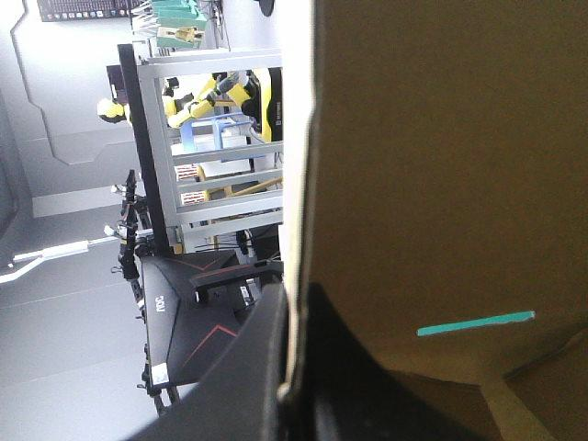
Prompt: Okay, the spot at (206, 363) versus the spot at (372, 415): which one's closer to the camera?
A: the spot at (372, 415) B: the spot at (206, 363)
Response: A

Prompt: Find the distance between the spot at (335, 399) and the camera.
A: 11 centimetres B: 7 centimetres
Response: B

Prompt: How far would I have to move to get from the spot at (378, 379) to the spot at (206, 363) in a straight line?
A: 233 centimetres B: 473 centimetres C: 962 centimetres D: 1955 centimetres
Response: A

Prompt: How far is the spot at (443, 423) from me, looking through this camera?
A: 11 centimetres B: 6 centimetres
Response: B

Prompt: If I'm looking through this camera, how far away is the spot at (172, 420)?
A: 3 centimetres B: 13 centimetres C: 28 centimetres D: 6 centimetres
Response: D

